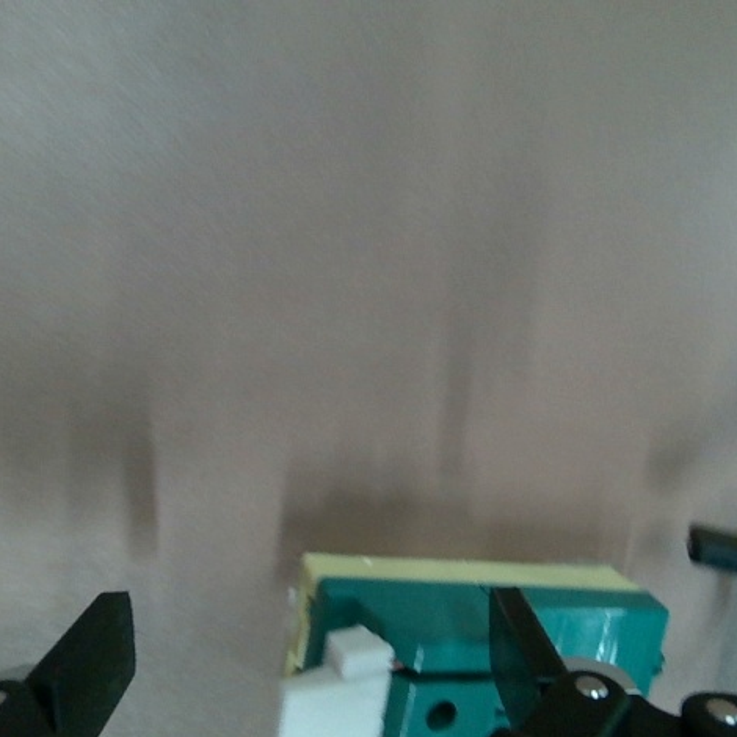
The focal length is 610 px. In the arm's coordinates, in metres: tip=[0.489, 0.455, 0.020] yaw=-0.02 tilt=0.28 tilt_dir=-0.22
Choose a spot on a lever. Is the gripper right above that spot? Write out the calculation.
Lever: at (334, 707)
Spot straight below the gripper: (305, 585)
Offset right in the picture ~ 0.000 m
Offset up in the picture ~ -0.017 m
Picture right, in the arm's axes = (cos(yaw), sin(yaw)) = (cos(-0.02), sin(-0.02)) = (1.000, -0.020)
Picture up, in the arm's axes = (-sin(yaw), cos(yaw)) = (0.020, 1.000)
Move = offset right * picture right + offset up * picture up = 0.000 * (1.000, -0.020) + (-0.017) * (0.020, 1.000) = (0.000, -0.017) m
New position = tip + move = (0.489, 0.455) + (0.000, -0.017) = (0.489, 0.438) m
Length of the move = sqrt(0.000**2 + (-0.017)**2) = 0.017 m
Lined up (within 0.02 m)? 0.017 < 0.02, so yes
